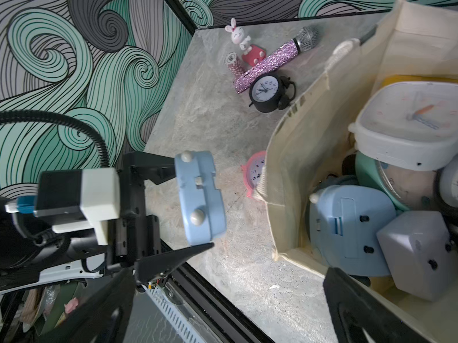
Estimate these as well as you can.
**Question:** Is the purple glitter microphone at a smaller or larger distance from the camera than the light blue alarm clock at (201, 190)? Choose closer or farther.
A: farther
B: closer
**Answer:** A

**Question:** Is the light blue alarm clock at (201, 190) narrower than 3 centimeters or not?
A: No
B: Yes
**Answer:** A

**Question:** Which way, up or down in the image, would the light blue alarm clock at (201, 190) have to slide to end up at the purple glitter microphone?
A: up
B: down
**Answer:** A

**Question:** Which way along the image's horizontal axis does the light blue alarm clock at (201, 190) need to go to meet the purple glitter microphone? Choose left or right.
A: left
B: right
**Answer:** B

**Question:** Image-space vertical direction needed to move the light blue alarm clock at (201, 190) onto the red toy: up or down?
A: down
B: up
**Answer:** B

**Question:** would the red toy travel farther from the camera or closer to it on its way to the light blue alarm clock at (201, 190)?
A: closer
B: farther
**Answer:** A

